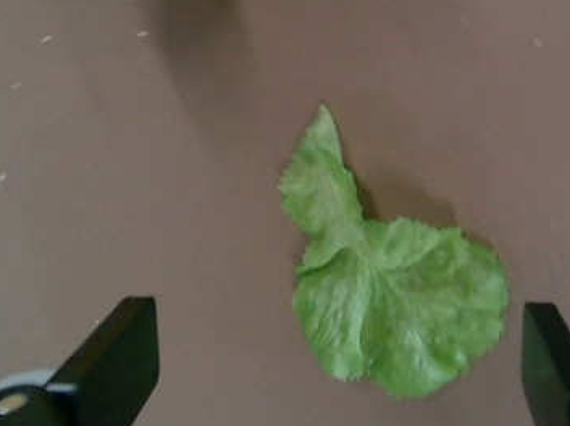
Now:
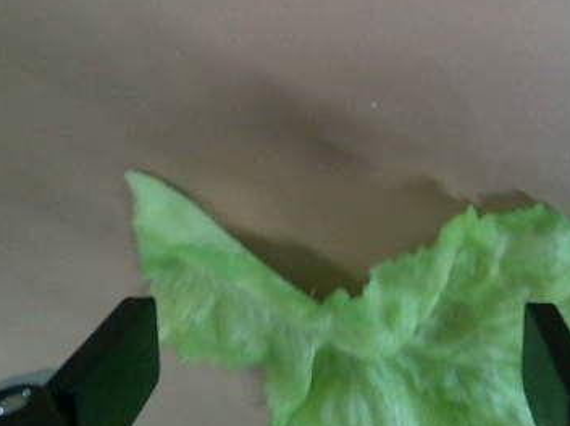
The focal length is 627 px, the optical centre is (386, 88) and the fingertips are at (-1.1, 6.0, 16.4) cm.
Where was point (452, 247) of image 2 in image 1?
[440, 240]
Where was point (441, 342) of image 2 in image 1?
[401, 288]
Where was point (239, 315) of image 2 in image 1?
[321, 203]
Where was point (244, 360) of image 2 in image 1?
[307, 227]
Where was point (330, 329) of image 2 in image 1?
[357, 240]
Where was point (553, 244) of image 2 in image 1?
[487, 277]
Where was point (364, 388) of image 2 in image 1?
[350, 282]
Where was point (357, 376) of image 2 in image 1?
[352, 274]
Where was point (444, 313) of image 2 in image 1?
[413, 276]
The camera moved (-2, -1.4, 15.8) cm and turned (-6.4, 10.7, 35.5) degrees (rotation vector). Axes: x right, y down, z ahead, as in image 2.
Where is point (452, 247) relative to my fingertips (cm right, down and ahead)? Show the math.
In image 1: (440, 240)
Lens distortion: small
Corrected for the turn = (440, 240) rotated by (6.4, -10.7, -35.5) degrees = (385, 148)
Shift in y = 148 − 247 = -99 px
Pixels from centre = 148 − 88 = 60 px
Depth = (focal length × move down − pixels from centre × move ahead) ÷ shift = (627 × (-1.4) − 60 × 15.8) ÷ (-99) = (-877.8 − 948) ÷ (-99) = -1825.8 ÷ (-99) = 18.4 cm
Right of the camera = (x − centre x) × depth ÷ focal length = (452 − 386) × 18.4 ÷ 627 = 1.9 cm
Down from the camera = (y − centre y) × depth ÷ focal length = (247 − 88) × 18.4 ÷ 627 = 4.7 cm
From the fingertips = (right, down, depth) − fingertips = (1.9, 4.7, 18.4) − (-1.1, 6.0, 16.4) = (3.0, -1.3, 2.0) cm
Between the fingers? no
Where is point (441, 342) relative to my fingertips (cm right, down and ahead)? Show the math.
In image 1: (401, 288)
Lens distortion: small
Corrected for the turn = (401, 288) rotated by (6.4, -10.7, -35.5) degrees = (382, 207)
Shift in y = 207 − 342 = -135 px
Pixels from centre = 207 − 88 = 119 px
Depth = (focal length × move down − pixels from centre × move ahead) ÷ shift = (627 × (-1.4) − 119 × 15.8) ÷ (-135) = (-877.8 − 1880.2) ÷ (-135) = -2758 ÷ (-135) = 20.4 cm
Right of the camera = (x − centre x) × depth ÷ focal length = (441 − 386) × 20.4 ÷ 627 = 1.8 cm
Down from the camera = (y − centre y) × depth ÷ focal length = (342 − 88) × 20.4 ÷ 627 = 8.3 cm
From the fingertips = (right, down, depth) − fingertips = (1.8, 8.3, 20.4) − (-1.1, 6.0, 16.4) = (2.9, 2.3, 4.0) cm
Between the fingers? no
